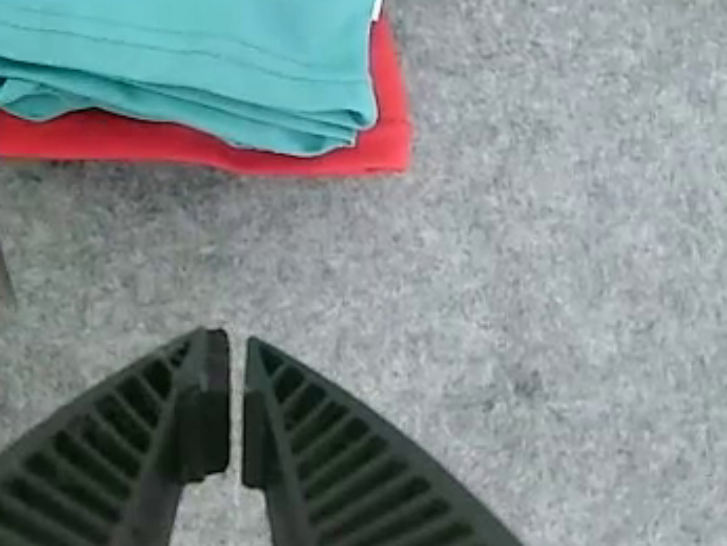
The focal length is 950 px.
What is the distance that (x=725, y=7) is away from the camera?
43.4 centimetres

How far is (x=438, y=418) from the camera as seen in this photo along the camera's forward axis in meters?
0.361

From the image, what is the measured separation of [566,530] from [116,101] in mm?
243

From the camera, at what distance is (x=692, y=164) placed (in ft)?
1.386

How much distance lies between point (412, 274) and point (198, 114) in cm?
11.8

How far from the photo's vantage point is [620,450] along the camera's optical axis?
15.80 inches

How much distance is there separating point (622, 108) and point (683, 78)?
37 mm

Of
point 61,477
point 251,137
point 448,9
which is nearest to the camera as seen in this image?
point 61,477

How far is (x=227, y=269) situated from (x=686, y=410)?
0.210 m

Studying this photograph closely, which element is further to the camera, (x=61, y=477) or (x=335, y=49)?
(x=335, y=49)

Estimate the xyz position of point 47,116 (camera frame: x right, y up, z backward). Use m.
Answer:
(-0.090, 0.044, -0.261)

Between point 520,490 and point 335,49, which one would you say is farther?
point 520,490

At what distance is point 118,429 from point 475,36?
0.951ft

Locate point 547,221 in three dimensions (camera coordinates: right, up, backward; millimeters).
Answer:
(72, 21, -386)

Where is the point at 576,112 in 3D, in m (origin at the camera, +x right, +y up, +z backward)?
(0.086, 0.066, -0.394)

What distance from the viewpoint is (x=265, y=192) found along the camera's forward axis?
0.330 m

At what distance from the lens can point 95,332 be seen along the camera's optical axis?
0.989 feet

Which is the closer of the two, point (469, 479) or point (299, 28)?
point (299, 28)

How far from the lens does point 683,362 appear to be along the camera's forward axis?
16.46 inches

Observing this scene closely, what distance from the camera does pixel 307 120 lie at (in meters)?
0.287

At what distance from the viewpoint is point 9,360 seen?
0.948 ft

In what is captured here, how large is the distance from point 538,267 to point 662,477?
103 millimetres

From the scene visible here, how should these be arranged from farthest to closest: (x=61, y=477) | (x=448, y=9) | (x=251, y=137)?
(x=448, y=9) → (x=251, y=137) → (x=61, y=477)
